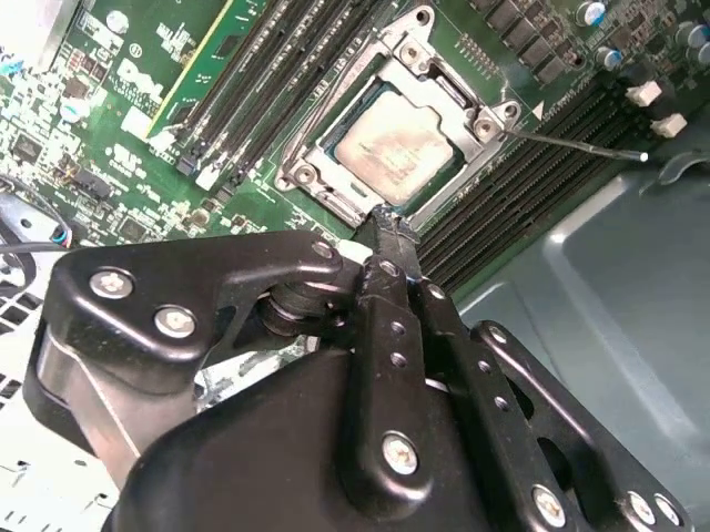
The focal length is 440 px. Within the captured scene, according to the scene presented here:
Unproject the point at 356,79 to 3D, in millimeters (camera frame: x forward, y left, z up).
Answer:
(188, -2, 79)

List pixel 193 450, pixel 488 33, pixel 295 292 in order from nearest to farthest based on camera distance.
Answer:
pixel 193 450 → pixel 295 292 → pixel 488 33

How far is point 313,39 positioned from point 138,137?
0.094 metres

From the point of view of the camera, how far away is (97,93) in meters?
0.193

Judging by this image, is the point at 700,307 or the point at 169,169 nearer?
the point at 700,307

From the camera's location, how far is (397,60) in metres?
0.179

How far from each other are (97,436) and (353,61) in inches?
6.59

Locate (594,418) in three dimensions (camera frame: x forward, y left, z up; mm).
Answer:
(100, -55, -35)

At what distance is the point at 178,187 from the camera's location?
8.56 inches

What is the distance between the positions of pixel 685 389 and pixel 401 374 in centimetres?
11.7

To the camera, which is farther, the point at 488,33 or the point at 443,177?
the point at 443,177

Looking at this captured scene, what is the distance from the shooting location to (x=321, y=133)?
0.654ft

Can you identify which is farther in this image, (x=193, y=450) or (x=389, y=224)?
(x=389, y=224)

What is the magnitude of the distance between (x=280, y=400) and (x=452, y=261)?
18.1 cm

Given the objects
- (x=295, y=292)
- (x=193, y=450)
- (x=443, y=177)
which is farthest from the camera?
(x=443, y=177)

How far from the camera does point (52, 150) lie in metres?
0.207

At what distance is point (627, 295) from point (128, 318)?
0.598 ft

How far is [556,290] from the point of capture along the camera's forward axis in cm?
20.3

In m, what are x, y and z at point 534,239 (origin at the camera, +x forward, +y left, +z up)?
(0.231, -0.095, 0.013)

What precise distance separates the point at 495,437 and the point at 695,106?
0.203 meters

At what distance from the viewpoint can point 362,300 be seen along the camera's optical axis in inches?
3.99

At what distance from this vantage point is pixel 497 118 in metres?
0.193

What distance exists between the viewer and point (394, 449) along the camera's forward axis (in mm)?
63
